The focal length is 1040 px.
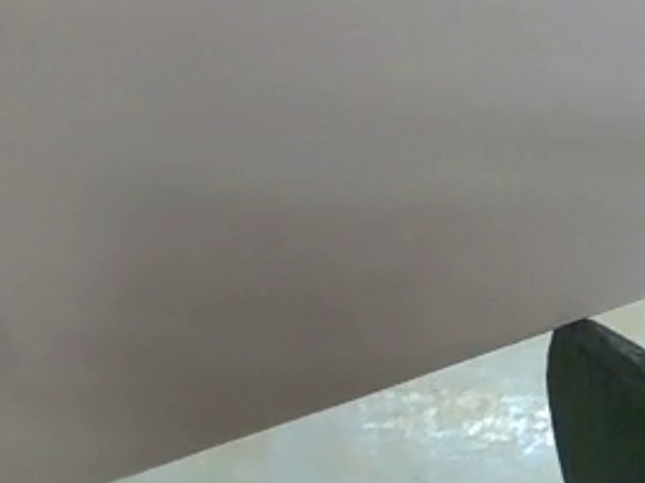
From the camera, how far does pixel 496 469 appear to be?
280 mm

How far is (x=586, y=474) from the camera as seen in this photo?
0.135 meters

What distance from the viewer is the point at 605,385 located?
128mm

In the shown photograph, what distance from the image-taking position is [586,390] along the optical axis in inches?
5.35

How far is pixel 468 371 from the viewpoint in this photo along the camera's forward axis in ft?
0.897

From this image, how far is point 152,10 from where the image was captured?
15.9 centimetres

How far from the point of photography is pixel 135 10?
159 millimetres
